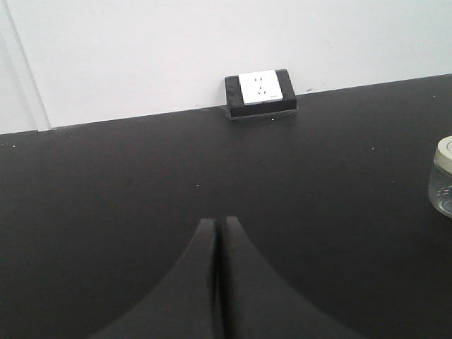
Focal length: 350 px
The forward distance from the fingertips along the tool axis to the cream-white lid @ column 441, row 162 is 254 mm.
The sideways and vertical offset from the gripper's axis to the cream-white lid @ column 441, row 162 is 252 mm right and 82 mm down.
